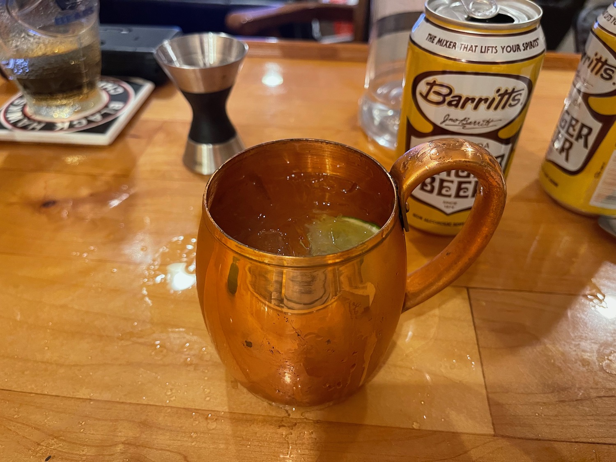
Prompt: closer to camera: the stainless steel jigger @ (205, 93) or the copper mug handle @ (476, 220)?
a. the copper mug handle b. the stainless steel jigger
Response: a

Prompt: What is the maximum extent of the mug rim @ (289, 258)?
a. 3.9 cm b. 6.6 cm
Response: b

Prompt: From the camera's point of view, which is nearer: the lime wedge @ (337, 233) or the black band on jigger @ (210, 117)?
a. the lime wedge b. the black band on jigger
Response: a

